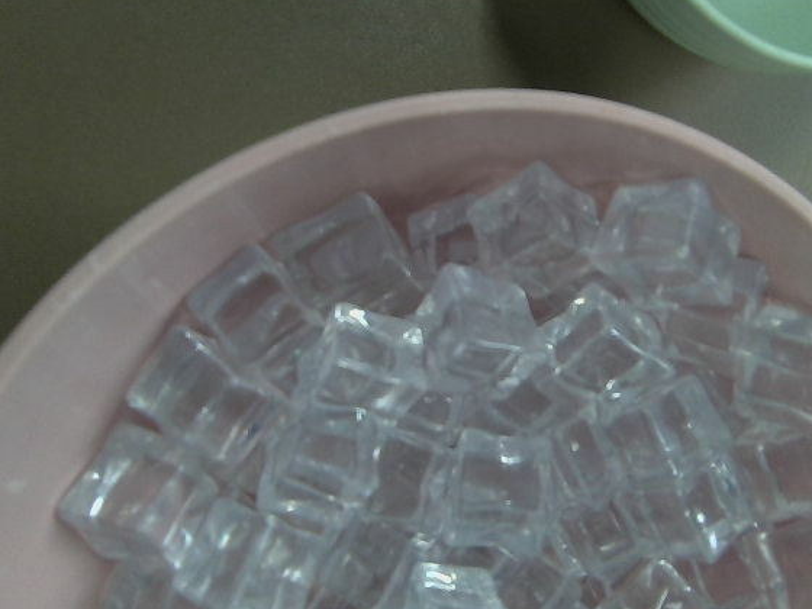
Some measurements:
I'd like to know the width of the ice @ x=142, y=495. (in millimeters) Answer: Roughly 26 millimeters.
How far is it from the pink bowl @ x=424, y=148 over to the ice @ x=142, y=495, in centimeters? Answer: That's roughly 9.6 centimeters.
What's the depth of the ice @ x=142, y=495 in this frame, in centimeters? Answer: I'd estimate 14.4 centimeters.
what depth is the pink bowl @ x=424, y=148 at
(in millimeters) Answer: I'd estimate 130 millimeters.
